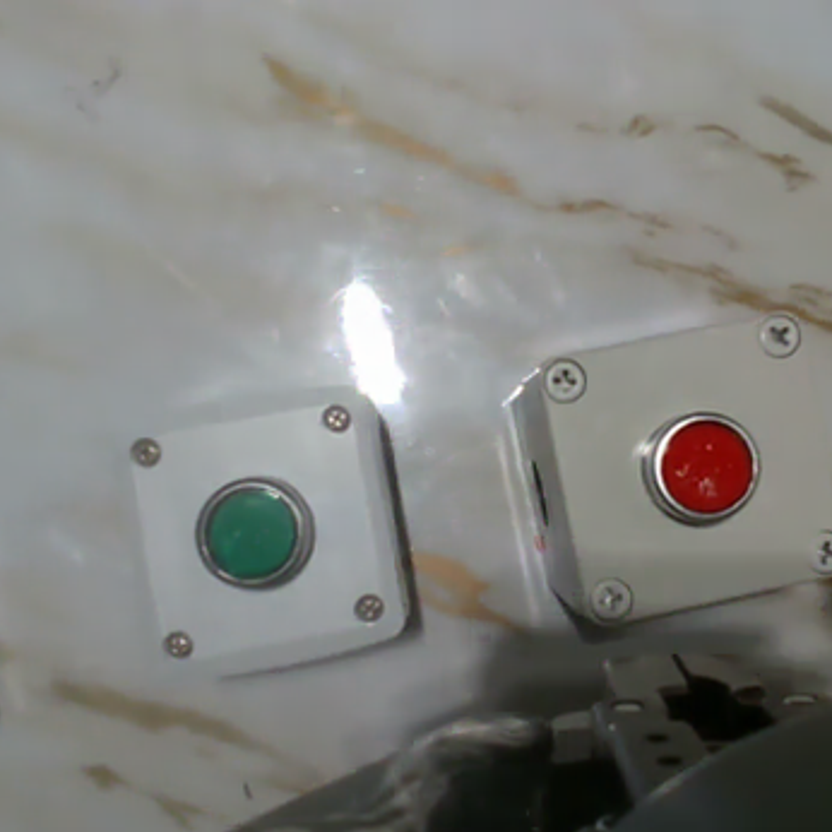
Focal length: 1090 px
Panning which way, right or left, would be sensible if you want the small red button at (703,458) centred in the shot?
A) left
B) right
B
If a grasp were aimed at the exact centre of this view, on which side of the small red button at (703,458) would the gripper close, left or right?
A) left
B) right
A
